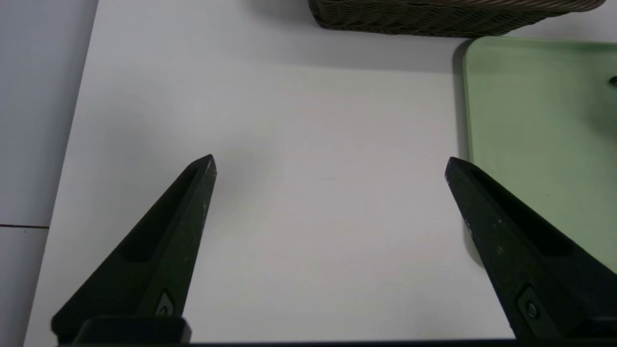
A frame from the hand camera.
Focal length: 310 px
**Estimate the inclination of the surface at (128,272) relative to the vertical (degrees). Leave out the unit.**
44

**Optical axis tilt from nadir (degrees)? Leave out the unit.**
14

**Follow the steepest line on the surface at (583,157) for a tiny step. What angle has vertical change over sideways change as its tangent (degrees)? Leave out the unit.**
0

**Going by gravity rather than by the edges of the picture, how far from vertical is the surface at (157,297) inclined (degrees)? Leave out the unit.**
1

